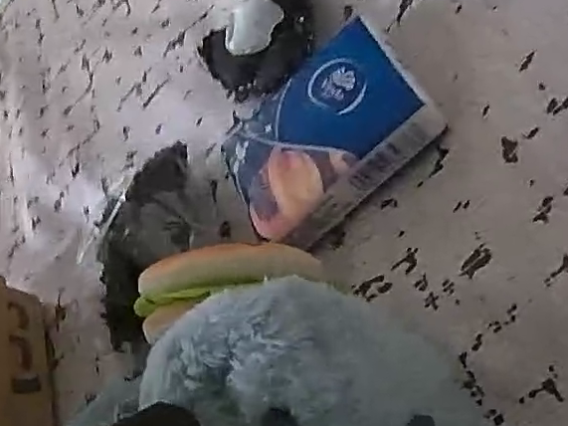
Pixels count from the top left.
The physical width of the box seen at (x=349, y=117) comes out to 68mm.
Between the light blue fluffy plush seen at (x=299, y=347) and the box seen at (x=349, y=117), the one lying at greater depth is the box.
